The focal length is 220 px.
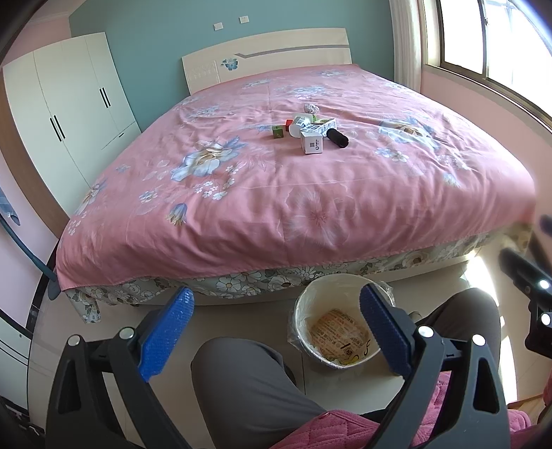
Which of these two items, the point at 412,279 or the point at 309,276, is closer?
the point at 309,276

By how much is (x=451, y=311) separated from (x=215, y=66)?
2579mm

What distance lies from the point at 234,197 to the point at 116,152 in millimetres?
2356

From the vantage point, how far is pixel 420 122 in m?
0.567

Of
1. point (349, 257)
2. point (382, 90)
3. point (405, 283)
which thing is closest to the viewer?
point (349, 257)

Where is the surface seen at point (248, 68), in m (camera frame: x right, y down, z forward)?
(-0.295, -1.640, 1.832)

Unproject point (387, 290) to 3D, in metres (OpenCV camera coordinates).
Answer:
(0.285, 0.167, 0.480)

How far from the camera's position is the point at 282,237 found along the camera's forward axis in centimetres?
40.7

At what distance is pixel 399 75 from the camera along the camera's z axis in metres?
1.637

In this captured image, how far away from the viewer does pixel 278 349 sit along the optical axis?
68.8cm

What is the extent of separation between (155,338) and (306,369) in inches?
28.60

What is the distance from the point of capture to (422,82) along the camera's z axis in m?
1.418

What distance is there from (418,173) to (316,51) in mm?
2154

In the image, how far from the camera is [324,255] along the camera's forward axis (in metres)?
0.436

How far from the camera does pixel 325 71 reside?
5.080 feet

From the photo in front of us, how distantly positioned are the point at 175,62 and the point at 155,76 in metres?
0.303

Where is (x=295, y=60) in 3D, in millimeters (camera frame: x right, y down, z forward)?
(195, -1720, 1778)

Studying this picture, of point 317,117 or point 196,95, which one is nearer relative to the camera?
point 317,117

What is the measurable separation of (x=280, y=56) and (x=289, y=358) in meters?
2.474

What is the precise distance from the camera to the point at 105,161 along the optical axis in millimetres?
1675

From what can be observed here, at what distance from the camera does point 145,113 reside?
212.8 cm

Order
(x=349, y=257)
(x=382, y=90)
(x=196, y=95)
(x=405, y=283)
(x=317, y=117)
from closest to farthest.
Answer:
(x=349, y=257)
(x=317, y=117)
(x=405, y=283)
(x=382, y=90)
(x=196, y=95)

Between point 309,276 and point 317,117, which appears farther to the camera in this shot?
point 317,117
